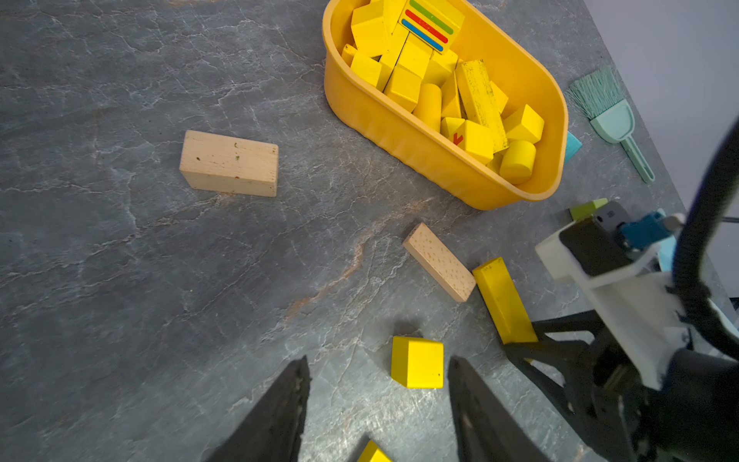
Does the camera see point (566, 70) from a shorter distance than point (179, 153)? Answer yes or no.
no

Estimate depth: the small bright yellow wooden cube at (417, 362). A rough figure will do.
~190 millimeters

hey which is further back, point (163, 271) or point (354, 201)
point (354, 201)

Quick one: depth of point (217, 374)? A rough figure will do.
~174 millimeters

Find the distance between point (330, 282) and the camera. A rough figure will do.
~213 millimeters

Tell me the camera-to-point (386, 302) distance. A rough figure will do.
~225 millimeters

